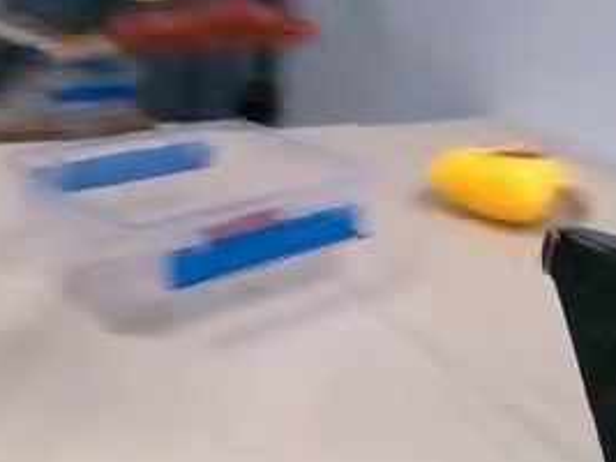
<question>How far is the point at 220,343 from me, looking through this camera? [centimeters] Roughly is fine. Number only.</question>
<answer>48</answer>
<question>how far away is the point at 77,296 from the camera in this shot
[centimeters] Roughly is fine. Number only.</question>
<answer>51</answer>
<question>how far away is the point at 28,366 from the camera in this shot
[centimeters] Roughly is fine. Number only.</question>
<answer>43</answer>
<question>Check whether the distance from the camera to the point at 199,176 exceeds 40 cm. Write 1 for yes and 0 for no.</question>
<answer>1</answer>
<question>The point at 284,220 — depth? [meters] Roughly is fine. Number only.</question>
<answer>0.50</answer>
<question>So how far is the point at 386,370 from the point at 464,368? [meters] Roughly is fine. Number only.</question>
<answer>0.04</answer>
